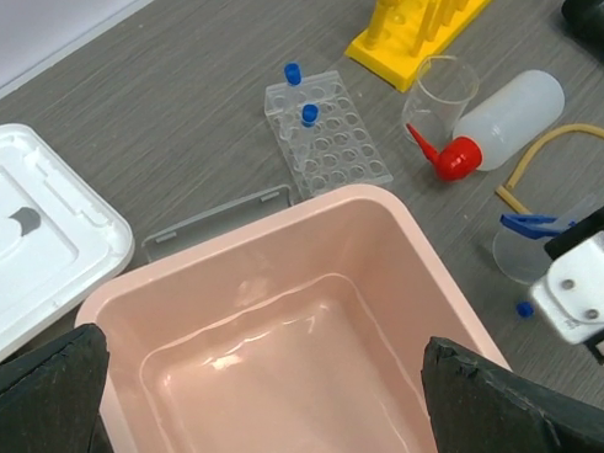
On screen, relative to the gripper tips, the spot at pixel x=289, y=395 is lower.
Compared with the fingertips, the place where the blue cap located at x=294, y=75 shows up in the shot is higher.
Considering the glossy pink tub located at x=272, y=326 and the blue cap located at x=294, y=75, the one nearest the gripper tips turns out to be the glossy pink tub.
